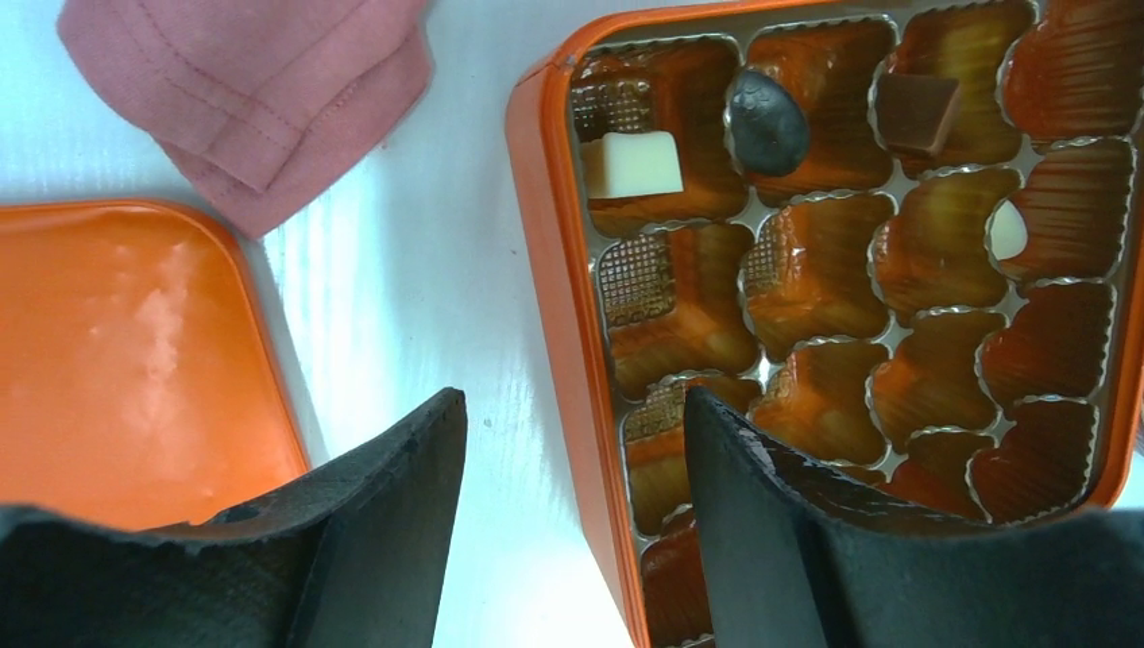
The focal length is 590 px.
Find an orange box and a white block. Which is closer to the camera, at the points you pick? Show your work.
Orange box: at (574, 230), depth ≈ 12.7 cm
White block: at (629, 158), depth ≈ 15.1 cm
Depths: 12.7 < 15.1
Answer: orange box
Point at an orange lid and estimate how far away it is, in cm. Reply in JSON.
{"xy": [149, 438], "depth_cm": 16.5}
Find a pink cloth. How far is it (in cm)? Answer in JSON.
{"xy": [267, 87], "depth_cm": 13.8}
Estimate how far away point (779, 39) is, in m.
0.160
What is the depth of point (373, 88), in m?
0.151
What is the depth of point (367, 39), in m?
0.140
